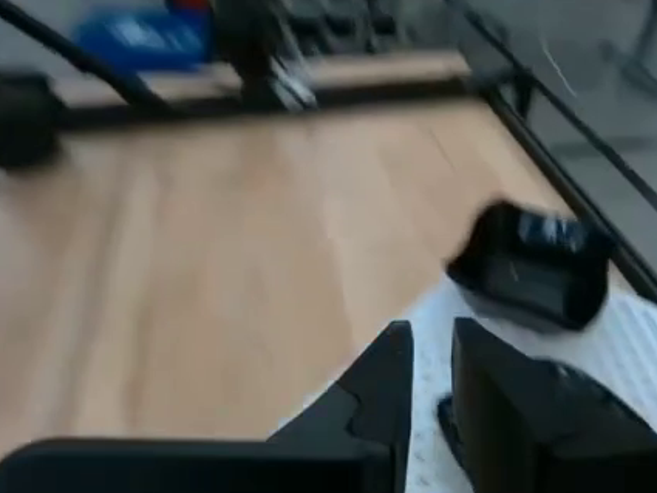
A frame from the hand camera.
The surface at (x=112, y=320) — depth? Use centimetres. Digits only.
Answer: 49.5
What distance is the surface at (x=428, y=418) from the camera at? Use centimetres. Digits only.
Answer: 25.6
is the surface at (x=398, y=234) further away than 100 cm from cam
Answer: No
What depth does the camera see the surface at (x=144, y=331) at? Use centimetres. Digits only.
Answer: 48.4
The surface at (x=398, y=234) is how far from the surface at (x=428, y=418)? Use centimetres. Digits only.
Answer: 33.4
